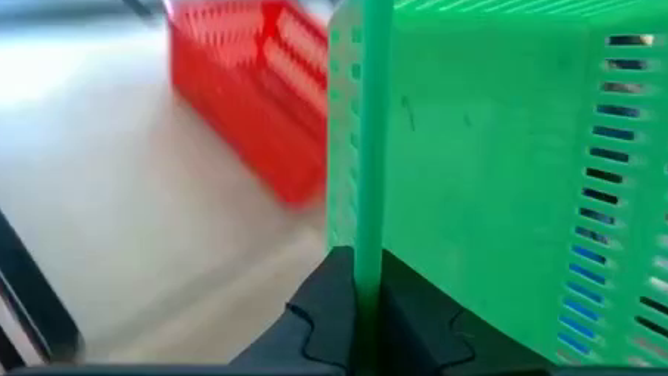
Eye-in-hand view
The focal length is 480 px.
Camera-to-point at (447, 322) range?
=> roughly 2.8 inches
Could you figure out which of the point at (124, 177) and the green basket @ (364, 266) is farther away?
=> the point at (124, 177)
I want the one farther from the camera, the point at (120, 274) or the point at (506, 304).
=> the point at (120, 274)
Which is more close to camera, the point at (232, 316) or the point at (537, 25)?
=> the point at (537, 25)
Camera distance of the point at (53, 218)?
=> roughly 15.3 inches
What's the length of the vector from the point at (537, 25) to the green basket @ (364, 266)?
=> roughly 5.4 inches
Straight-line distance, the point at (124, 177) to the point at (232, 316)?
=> roughly 6.6 inches
